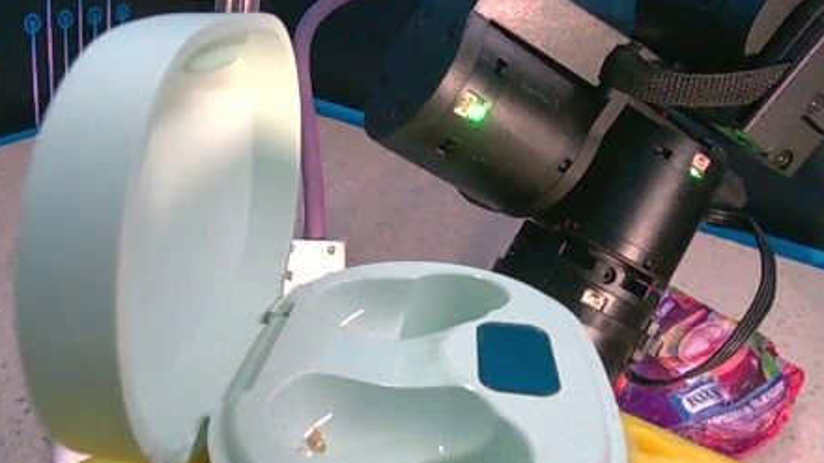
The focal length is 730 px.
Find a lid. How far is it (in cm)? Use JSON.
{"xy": [167, 159], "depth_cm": 7.6}
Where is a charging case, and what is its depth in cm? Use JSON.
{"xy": [406, 424], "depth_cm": 7.1}
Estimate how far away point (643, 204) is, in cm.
23.9
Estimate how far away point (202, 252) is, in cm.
8.5
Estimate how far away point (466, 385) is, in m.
0.071
